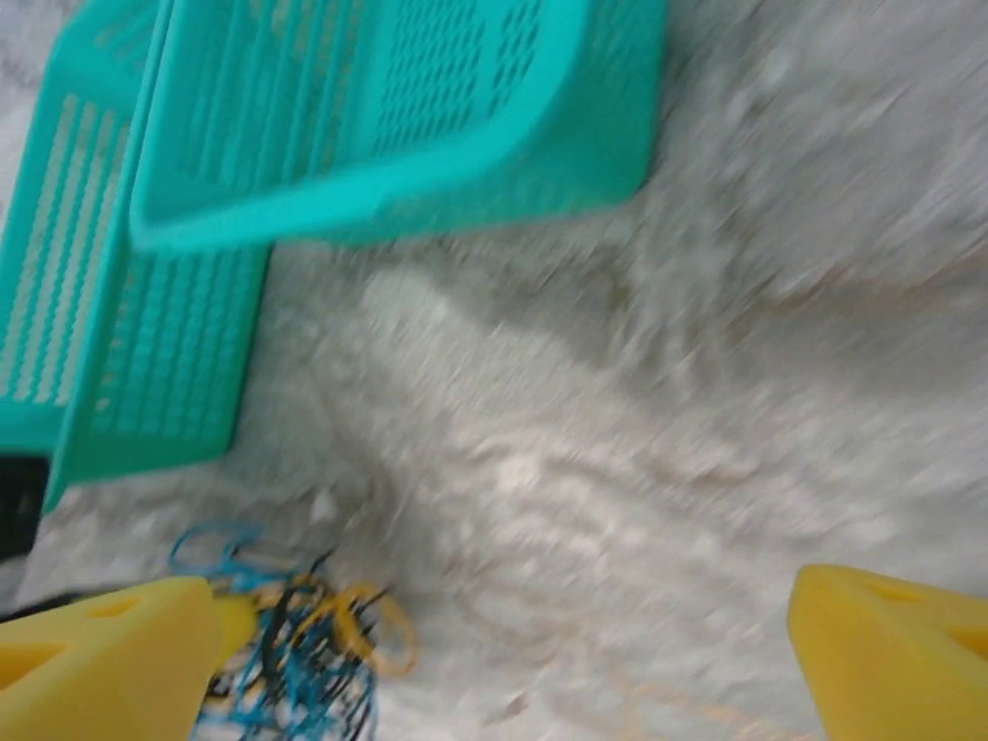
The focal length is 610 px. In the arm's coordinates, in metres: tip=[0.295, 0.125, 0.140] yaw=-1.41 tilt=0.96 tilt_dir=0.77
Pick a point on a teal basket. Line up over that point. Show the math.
Teal basket: pixel (355, 122)
Spot straight below the gripper: (760, 572)
Gap right in the image ≈ -0.191 m
Gap up in the image ≈ 0.256 m
Image right, in the arm's axes = (cos(yaw), sin(yaw)) = (cos(-1.41), sin(-1.41)) = (0.160, -0.987)
Image up, in the arm's axes = (-sin(yaw), cos(yaw)) = (0.987, 0.160)
Move = gap right × image right + gap up × image up = -0.191 × (0.160, -0.987) + 0.256 × (0.987, 0.160) = (0.222, 0.229) m
Target = tip + move = (0.295, 0.125) + (0.222, 0.229) = (0.517, 0.354) m
Distance to move = √(0.222² + 0.229²) = 0.319 m
Lined up before moving (within 0.02 m)? 0.319 ≥ 0.02, so no
